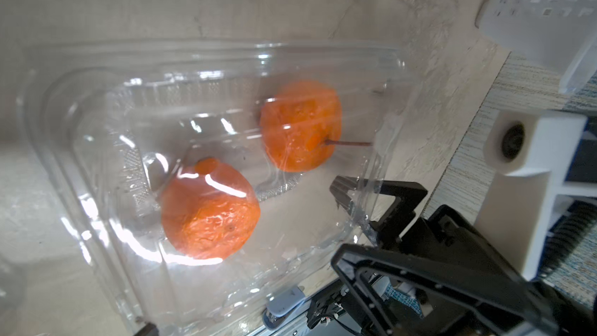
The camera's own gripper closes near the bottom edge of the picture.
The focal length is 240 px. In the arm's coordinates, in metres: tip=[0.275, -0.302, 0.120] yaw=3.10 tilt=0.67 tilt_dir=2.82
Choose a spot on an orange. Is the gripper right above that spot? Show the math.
Orange: at (209, 201)
Where the gripper would land: (205, 231)
Error right in the image: about 0.009 m
Error up in the image: about 0.010 m
Image right, in the arm's axes = (cos(yaw), sin(yaw)) = (cos(3.10), sin(3.10)) = (-0.999, 0.042)
Image up, in the arm's axes = (-sin(yaw), cos(yaw)) = (-0.042, -0.999)
Move = error right * image right + error up * image up = 0.009 * (-0.999, 0.042) + 0.010 * (-0.042, -0.999) = (-0.009, -0.010) m
Target = tip + move = (0.275, -0.302) + (-0.009, -0.010) = (0.266, -0.312) m
Length of the move = sqrt((-0.009)^2 + (-0.010)^2) = 0.013 m
Lined up (within 0.02 m)? 0.013 < 0.02, so yes
